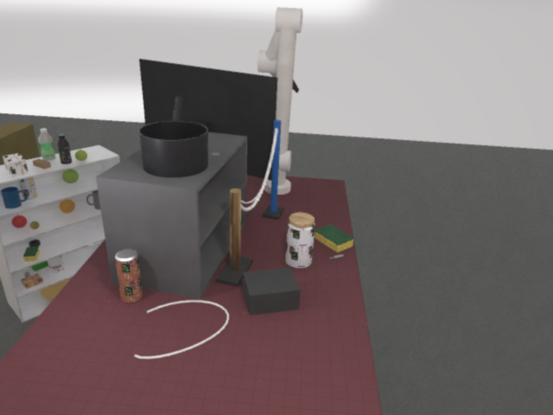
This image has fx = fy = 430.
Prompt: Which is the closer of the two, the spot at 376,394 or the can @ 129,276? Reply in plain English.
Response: Measured from the camera, the closer of the spot at 376,394 and the can @ 129,276 is the spot at 376,394.

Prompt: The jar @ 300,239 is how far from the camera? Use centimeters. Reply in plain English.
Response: The distance between the lens and the jar @ 300,239 is 122 cm.

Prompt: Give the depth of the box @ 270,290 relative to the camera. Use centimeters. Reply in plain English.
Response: The range from the camera to the box @ 270,290 is 107 cm.

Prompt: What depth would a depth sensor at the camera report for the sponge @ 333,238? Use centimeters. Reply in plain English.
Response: The z-distance from the camera to the sponge @ 333,238 is 138 cm.

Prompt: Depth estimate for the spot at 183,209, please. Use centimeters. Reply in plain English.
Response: Measured from the camera, the spot at 183,209 is 102 cm away.

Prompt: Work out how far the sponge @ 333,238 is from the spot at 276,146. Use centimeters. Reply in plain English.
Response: The distance of the sponge @ 333,238 from the spot at 276,146 is about 36 cm.

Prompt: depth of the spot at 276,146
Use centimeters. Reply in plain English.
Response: The spot at 276,146 sits 145 cm from the camera.

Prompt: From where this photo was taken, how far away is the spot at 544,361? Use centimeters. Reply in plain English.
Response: The spot at 544,361 has a depth from the camera of 223 cm.

